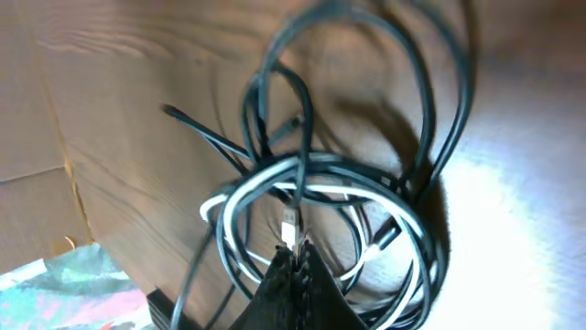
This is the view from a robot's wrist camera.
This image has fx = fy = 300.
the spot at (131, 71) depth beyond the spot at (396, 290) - 149 mm.
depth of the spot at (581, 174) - 113 mm.
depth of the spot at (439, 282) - 160 mm.
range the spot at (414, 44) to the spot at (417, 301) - 142 mm.
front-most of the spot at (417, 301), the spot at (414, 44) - The spot at (414, 44).
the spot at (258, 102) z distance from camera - 209 mm.
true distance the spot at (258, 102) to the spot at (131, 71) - 212 mm.
